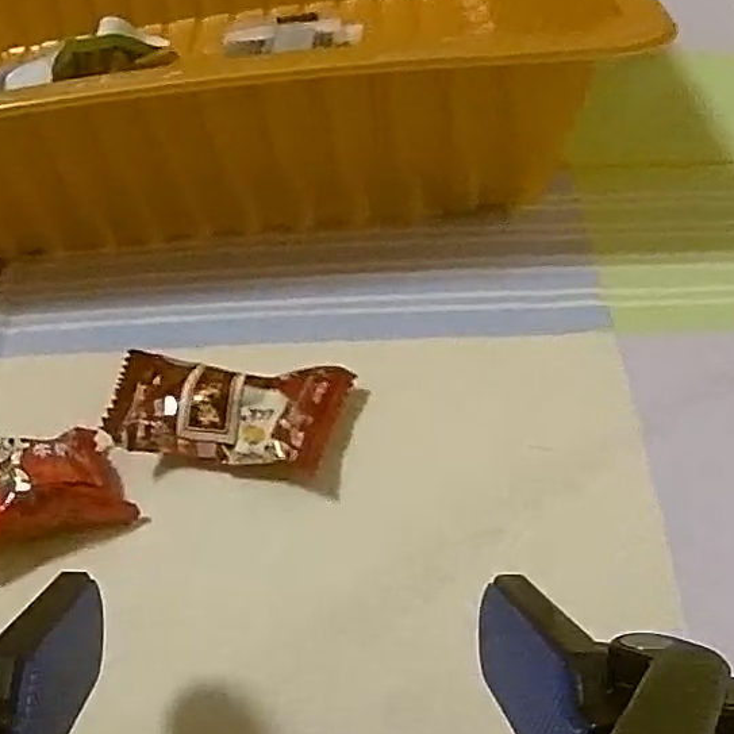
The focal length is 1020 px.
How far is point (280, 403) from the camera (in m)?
0.217
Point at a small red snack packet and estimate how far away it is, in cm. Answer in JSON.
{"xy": [19, 488], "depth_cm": 20.6}
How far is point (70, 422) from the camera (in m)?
0.243
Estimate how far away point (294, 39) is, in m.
0.327
